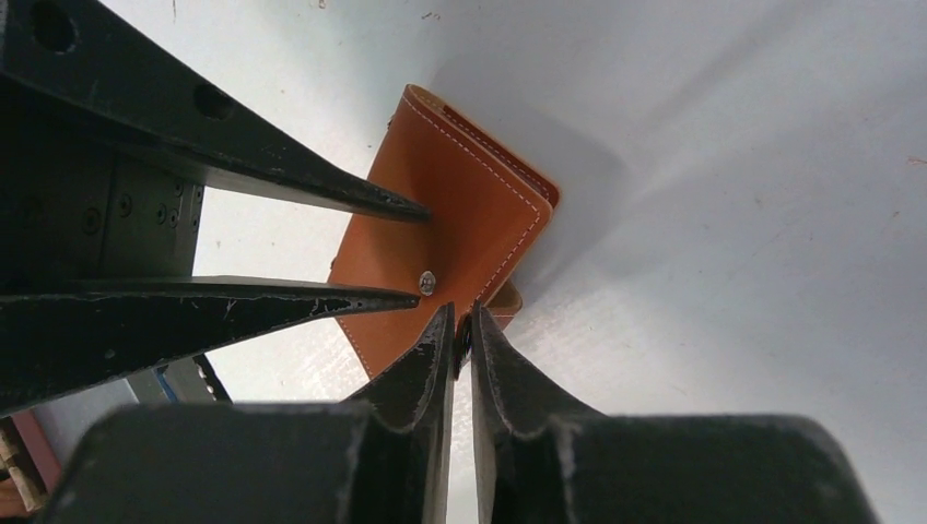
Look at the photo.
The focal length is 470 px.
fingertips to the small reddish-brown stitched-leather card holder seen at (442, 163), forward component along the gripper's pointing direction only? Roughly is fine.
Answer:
5 cm
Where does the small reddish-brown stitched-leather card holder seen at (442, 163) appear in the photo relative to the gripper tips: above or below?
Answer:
Above
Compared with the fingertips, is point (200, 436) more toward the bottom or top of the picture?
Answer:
Bottom
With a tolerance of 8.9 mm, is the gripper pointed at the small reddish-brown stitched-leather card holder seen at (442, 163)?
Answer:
No
